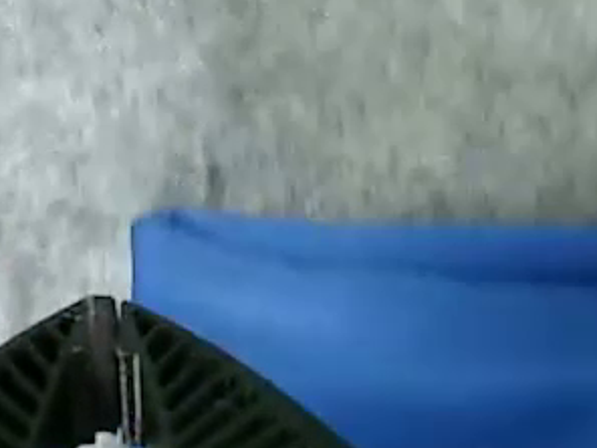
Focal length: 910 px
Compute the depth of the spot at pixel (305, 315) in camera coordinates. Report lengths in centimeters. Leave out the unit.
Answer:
14.5
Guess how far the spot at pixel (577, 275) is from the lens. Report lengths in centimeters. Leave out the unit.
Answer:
15.1
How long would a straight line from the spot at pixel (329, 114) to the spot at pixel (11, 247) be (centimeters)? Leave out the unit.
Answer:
5.5
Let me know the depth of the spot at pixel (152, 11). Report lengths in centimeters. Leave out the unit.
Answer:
13.3
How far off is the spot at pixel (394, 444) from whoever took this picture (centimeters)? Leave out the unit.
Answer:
15.3
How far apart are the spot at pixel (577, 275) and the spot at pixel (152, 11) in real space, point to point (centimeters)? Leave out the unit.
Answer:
7.7
